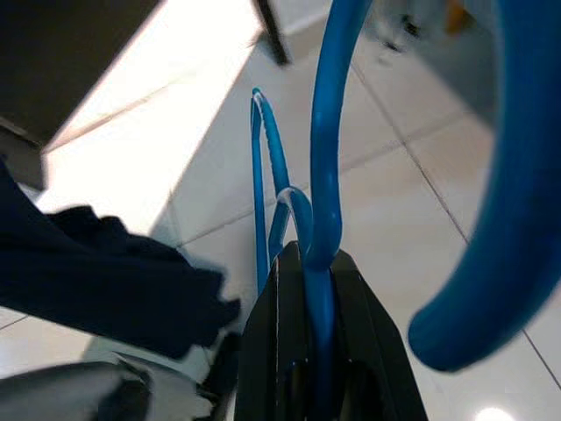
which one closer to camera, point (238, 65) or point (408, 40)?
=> Point (408, 40).
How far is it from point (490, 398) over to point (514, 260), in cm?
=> About 67.9 centimetres.
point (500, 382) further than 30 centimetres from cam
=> Yes.
